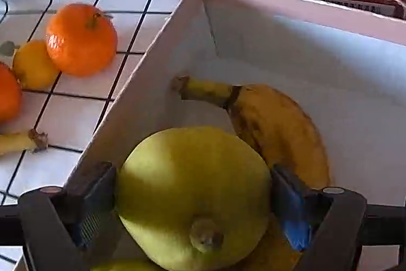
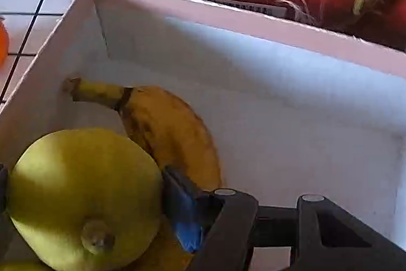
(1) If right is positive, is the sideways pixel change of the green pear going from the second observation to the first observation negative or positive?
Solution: positive
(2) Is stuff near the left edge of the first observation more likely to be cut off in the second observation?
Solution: yes
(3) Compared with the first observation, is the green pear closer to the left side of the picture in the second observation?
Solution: yes
